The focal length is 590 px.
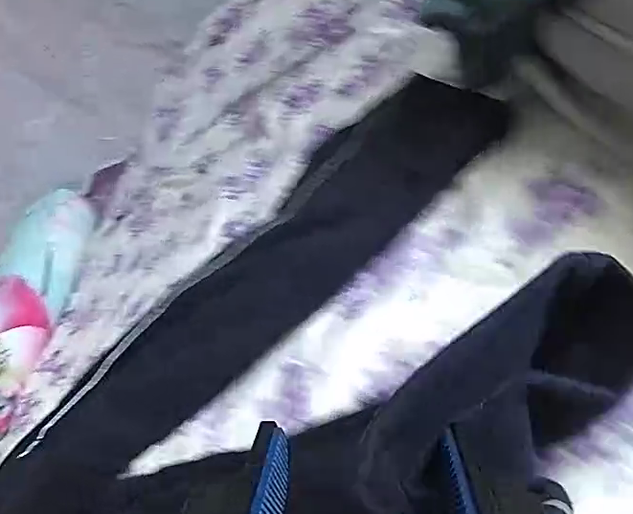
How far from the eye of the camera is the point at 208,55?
0.755 m

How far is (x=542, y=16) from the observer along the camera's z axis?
237 millimetres

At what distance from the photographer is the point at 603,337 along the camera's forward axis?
0.158 metres

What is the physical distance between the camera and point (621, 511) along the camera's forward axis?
13.4 cm

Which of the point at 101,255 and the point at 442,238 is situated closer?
the point at 442,238

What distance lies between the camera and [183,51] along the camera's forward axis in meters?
0.805

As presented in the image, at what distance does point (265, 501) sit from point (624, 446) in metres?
0.112

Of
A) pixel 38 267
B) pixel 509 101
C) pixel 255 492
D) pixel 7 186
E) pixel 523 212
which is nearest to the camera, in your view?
pixel 255 492

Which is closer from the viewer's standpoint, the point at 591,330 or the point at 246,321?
the point at 591,330

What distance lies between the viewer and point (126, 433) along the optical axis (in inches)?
15.12

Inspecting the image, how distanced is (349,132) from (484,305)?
0.243 meters

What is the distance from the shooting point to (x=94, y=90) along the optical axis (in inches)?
34.58

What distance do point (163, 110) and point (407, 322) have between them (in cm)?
66.7

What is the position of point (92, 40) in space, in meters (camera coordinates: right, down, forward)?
(-0.348, -0.334, 0.820)

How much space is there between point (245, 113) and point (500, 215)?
49.8 cm

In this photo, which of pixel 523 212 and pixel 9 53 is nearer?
pixel 523 212

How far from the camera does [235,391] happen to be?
34.4 centimetres

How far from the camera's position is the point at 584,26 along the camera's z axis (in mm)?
205

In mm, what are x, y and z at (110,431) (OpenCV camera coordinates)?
(-150, 123, 395)

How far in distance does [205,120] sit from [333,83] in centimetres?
23.8

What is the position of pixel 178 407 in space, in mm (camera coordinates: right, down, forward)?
(-91, 97, 369)

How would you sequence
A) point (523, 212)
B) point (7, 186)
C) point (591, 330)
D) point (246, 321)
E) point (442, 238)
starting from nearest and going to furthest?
point (591, 330)
point (523, 212)
point (442, 238)
point (246, 321)
point (7, 186)

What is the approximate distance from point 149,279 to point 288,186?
0.232m
